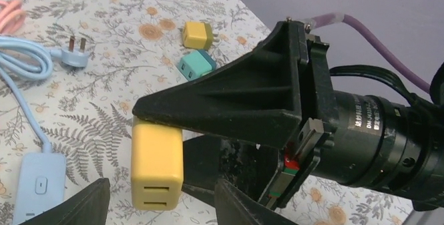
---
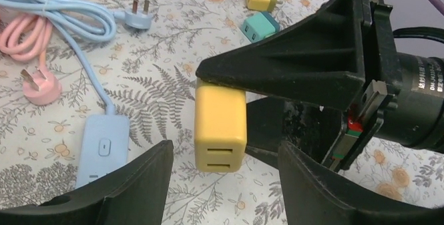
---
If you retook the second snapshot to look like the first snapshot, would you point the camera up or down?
up
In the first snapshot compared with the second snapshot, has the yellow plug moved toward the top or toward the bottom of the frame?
toward the bottom
